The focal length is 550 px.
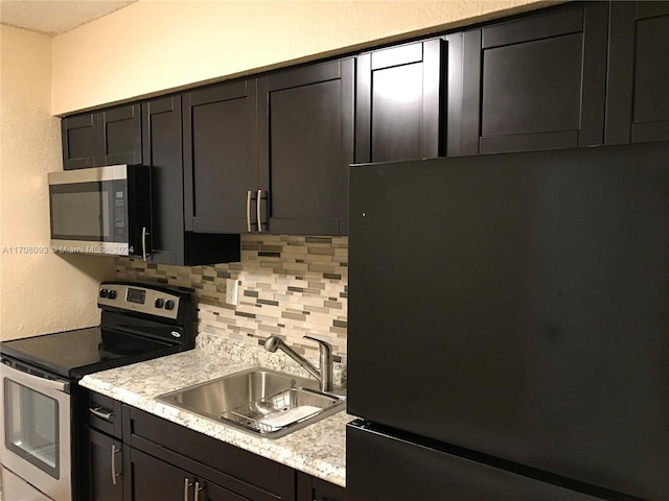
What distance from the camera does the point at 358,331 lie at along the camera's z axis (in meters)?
1.17

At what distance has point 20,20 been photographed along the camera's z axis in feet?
8.38

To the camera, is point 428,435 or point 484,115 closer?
point 428,435

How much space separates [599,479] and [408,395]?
0.36 m

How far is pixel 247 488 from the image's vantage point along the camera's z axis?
1676 mm

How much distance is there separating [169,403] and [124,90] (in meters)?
1.35

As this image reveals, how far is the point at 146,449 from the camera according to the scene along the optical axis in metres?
2.01

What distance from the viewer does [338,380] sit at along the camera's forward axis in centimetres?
213

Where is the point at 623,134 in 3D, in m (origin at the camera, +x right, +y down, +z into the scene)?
(0.63, -0.25, 1.19)

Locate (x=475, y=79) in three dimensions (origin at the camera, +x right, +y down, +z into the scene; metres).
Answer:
(0.36, -0.44, 1.40)

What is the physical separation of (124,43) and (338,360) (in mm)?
1640

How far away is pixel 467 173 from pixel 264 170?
1.02m

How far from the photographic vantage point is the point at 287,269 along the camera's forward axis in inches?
90.8

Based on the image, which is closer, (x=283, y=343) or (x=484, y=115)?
(x=484, y=115)

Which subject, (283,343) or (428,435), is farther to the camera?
(283,343)

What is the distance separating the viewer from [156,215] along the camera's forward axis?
233cm

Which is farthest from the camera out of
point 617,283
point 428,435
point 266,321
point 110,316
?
point 110,316

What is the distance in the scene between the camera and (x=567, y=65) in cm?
126

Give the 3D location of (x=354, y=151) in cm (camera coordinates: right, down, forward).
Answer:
(6, -29, 163)

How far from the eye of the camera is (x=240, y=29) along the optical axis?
1921mm

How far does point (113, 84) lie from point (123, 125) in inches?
7.3

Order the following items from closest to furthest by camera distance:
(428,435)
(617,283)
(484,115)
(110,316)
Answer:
(617,283), (428,435), (484,115), (110,316)

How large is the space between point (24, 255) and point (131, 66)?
1114mm
